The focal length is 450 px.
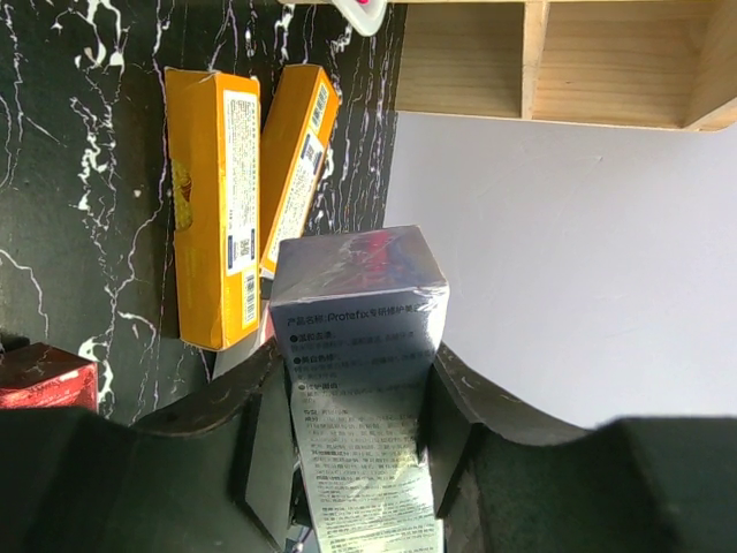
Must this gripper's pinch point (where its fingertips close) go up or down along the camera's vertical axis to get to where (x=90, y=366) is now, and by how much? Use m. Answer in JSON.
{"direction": "down", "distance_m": 0.022}

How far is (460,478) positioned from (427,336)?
50mm

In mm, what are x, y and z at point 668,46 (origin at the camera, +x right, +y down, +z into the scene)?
(412, -323, 613)

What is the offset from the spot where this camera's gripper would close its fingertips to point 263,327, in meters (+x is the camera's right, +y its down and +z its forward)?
(-0.085, 0.019, 0.216)

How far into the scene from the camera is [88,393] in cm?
21.3

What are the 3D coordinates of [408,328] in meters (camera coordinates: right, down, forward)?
(0.010, 0.012, 0.113)

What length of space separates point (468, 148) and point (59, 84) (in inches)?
25.68

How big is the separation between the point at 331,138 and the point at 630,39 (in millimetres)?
461

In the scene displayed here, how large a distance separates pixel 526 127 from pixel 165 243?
24.93 inches

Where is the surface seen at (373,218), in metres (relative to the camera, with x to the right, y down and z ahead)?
(0.006, -0.101, 0.729)

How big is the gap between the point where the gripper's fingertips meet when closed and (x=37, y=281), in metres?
0.184

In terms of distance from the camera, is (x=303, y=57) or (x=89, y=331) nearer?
(x=89, y=331)

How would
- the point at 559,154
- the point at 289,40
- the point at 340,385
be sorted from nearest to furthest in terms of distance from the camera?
1. the point at 340,385
2. the point at 289,40
3. the point at 559,154

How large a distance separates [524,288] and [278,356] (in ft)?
2.373

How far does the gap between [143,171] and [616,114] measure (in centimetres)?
64.2

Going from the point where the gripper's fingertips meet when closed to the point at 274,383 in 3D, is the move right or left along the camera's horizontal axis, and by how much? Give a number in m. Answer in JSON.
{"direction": "left", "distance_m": 0.019}

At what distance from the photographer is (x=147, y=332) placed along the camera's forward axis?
0.302 m

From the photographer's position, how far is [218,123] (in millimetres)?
274

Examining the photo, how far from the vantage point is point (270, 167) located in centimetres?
37.3

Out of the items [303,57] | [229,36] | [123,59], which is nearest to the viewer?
[123,59]

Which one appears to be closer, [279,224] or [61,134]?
[61,134]

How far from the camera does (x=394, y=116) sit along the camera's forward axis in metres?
0.743

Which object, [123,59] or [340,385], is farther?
[123,59]

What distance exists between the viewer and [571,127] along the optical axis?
0.719 m

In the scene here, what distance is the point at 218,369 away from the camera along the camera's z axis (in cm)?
37.5

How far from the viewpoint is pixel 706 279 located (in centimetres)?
69.0

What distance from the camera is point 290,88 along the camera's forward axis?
1.280ft
